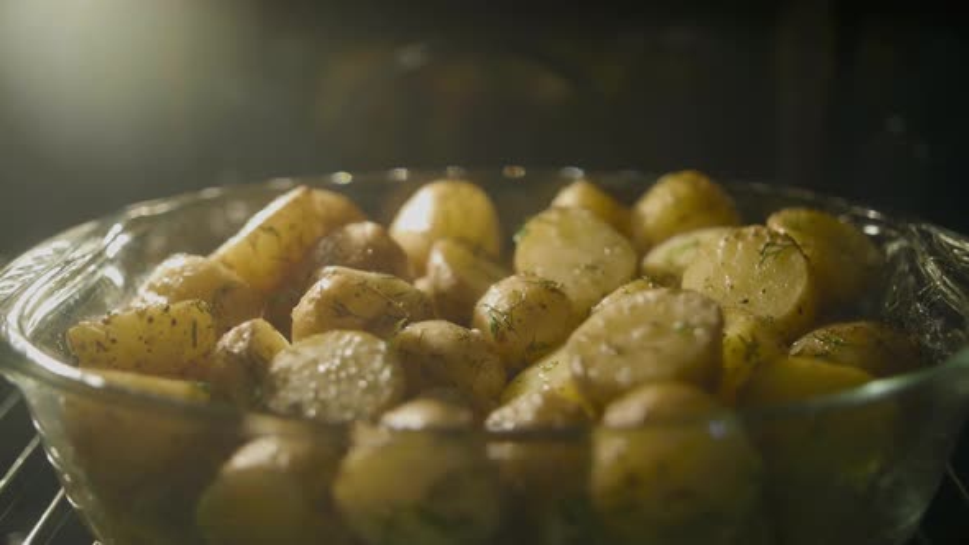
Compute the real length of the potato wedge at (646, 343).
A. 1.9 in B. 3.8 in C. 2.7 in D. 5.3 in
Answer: A
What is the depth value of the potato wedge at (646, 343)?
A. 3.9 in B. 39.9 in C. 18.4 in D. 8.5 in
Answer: C
